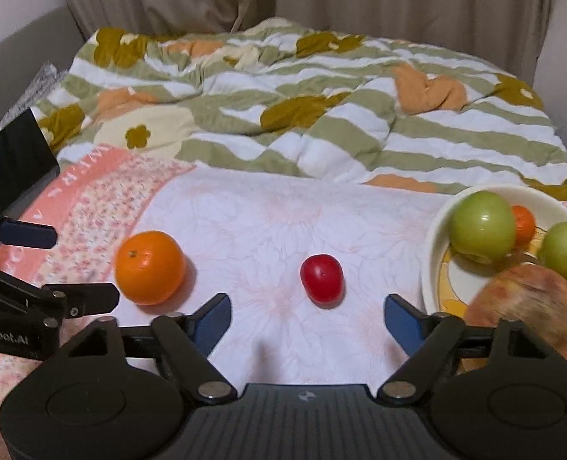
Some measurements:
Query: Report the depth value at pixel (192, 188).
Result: Approximately 31.5 centimeters.
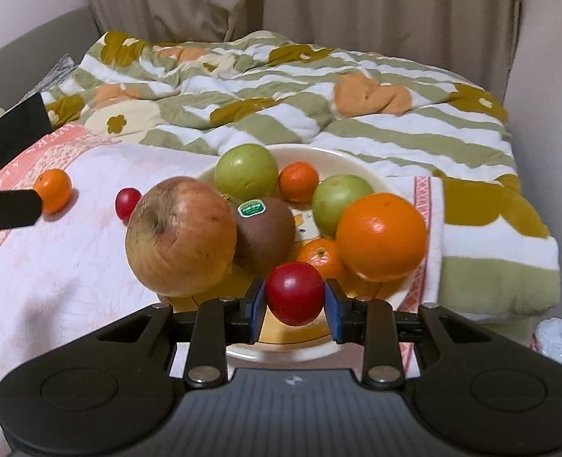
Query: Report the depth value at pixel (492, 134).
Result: Approximately 60.8 centimeters.
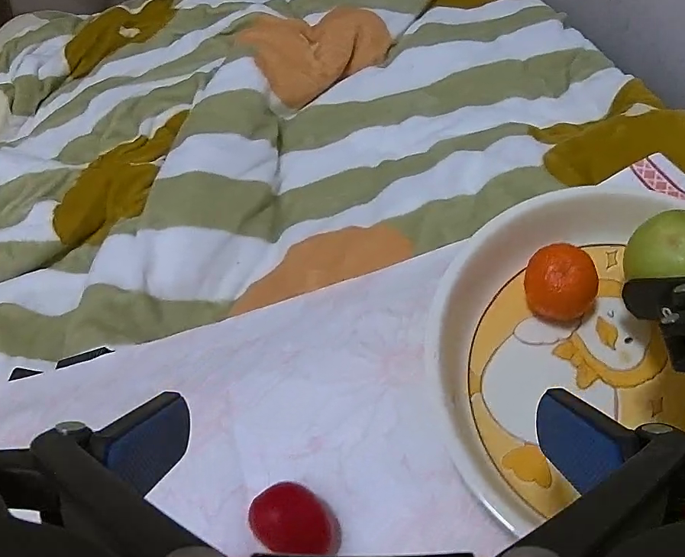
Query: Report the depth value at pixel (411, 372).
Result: Approximately 26.5 centimeters.
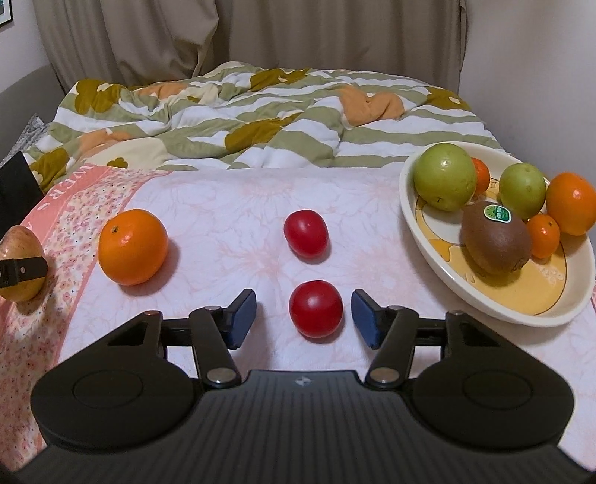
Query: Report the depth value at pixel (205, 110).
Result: Approximately 74.7 centimeters.
